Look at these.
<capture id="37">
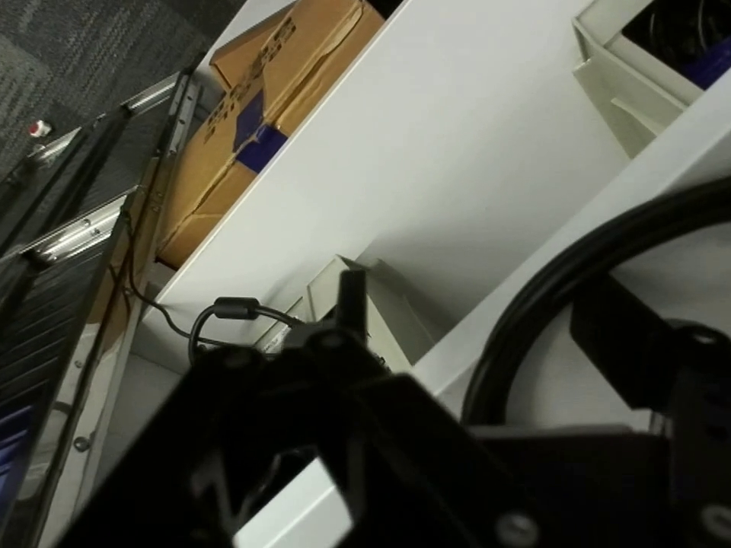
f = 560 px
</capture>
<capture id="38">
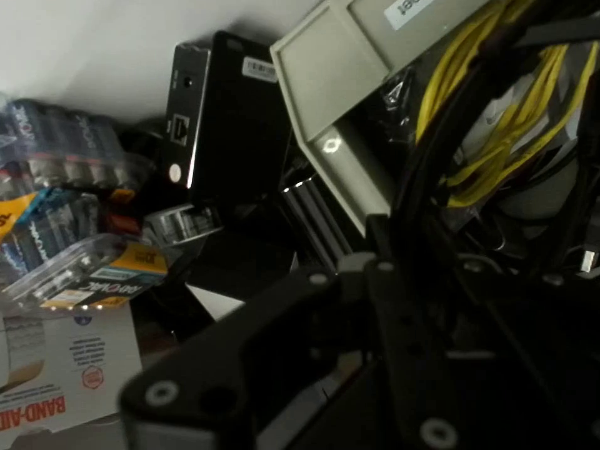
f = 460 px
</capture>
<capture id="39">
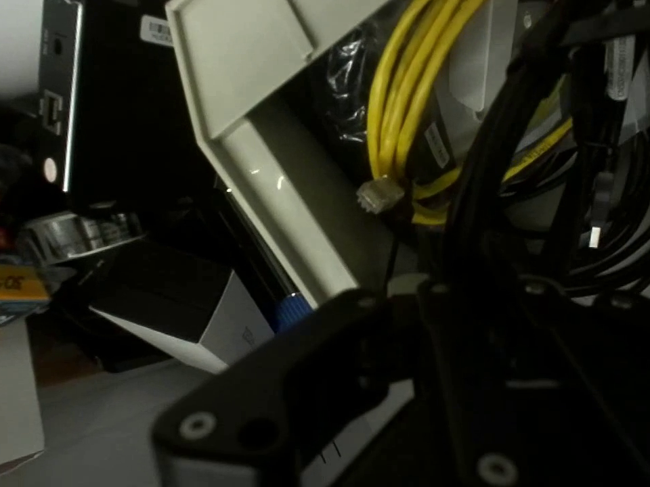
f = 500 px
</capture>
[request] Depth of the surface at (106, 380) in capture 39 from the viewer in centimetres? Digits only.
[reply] 37.7
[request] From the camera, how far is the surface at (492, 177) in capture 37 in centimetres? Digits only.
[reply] 54.6
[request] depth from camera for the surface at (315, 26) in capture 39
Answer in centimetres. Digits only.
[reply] 16.6
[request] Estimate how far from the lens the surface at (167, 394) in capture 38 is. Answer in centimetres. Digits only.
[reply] 8.4
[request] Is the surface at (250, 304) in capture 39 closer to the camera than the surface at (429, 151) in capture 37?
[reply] Yes.
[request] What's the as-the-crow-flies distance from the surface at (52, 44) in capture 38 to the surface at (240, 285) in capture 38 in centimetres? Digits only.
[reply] 16.7
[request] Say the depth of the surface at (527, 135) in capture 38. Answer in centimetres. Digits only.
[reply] 33.0
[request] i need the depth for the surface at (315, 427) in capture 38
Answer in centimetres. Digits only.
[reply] 7.8
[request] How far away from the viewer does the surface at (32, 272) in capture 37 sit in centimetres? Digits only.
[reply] 65.8
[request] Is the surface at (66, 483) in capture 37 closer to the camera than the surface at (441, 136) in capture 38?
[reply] No.
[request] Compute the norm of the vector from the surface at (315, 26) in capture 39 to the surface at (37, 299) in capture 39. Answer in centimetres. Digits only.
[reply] 17.0
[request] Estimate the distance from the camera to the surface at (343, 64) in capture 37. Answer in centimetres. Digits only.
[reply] 57.7
